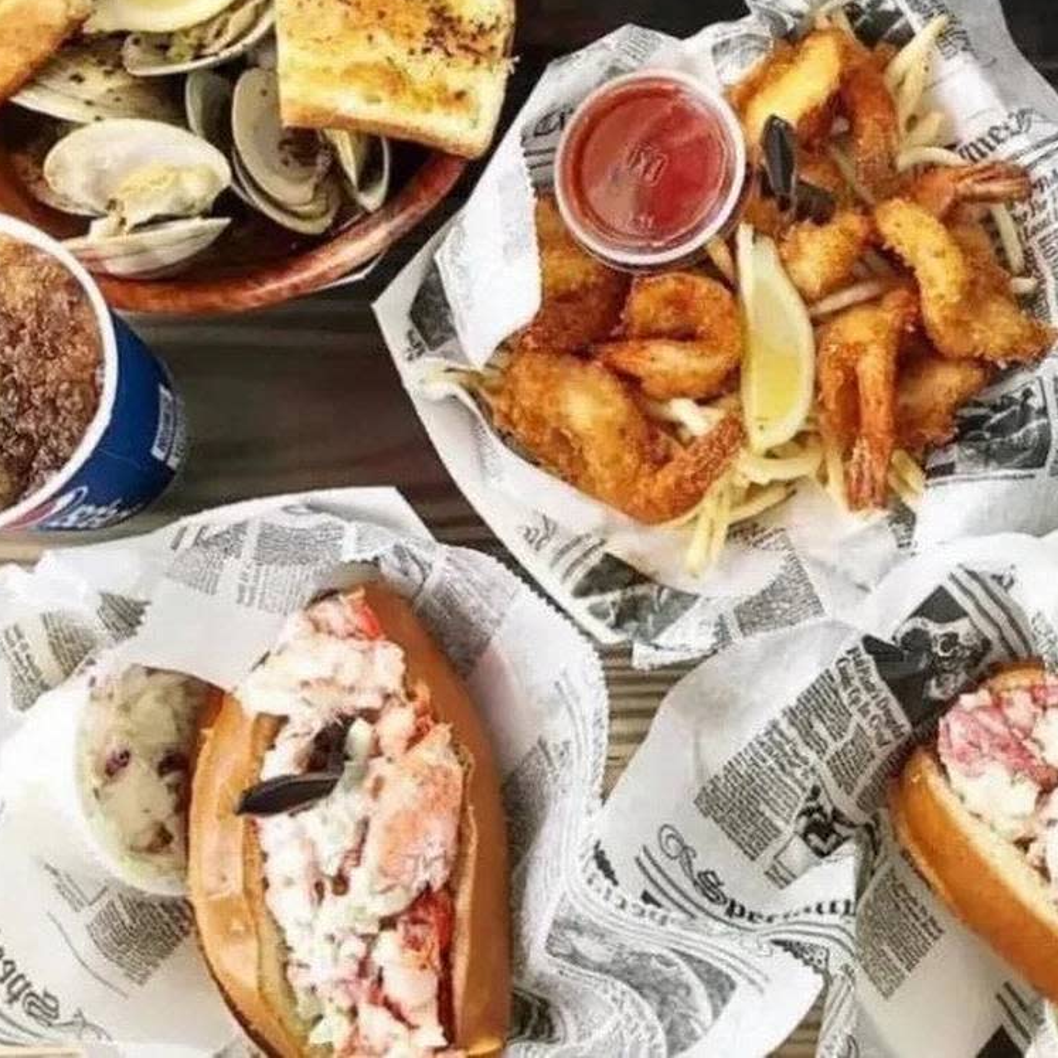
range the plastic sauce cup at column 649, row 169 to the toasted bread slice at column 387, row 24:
96 millimeters
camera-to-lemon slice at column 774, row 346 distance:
910 millimeters
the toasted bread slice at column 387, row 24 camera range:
878 millimeters
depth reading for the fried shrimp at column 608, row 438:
891 millimeters
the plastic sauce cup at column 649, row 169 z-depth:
909 millimeters
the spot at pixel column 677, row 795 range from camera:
867 millimeters
